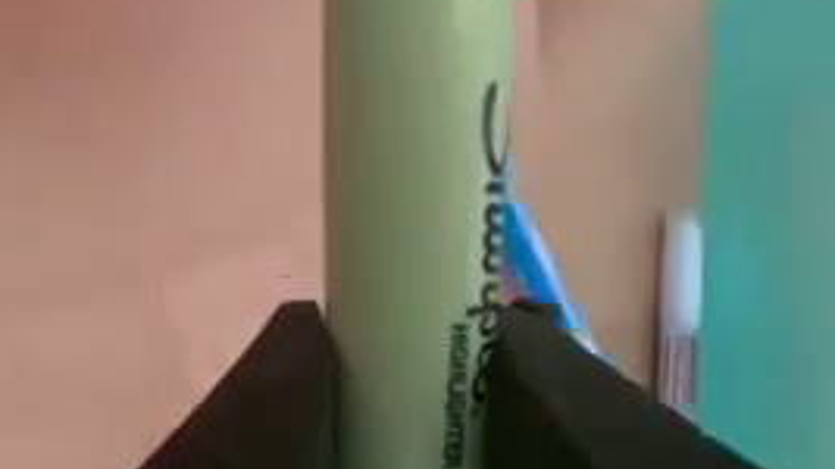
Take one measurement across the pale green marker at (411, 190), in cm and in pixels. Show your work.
Real size ~ 1.6 cm
Edge pixels: (326, 190), (508, 190)
Apparent size = 508 - 326 = 182 px
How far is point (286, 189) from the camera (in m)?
0.22
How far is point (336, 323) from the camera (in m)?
0.09
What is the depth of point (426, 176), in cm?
8.8
